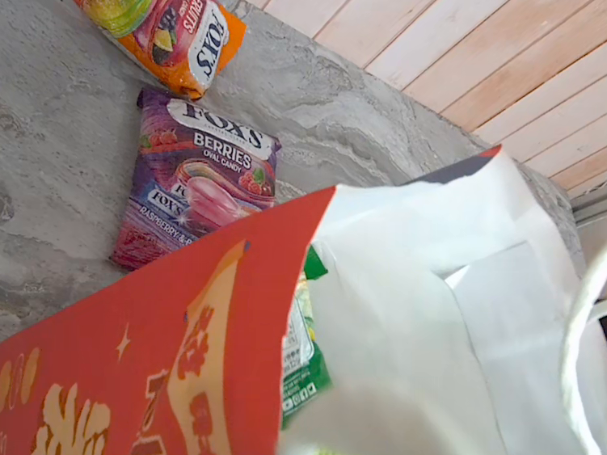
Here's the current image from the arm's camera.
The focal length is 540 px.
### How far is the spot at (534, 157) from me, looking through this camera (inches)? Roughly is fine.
Maybe 32 in.

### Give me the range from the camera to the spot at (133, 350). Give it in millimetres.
It's about 142 mm away.

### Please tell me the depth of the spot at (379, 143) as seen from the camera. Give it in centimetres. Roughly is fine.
Close to 62 cm.

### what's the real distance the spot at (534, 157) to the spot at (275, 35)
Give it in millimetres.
roughly 459 mm

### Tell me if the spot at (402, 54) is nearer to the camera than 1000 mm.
yes

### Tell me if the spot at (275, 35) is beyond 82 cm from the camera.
no

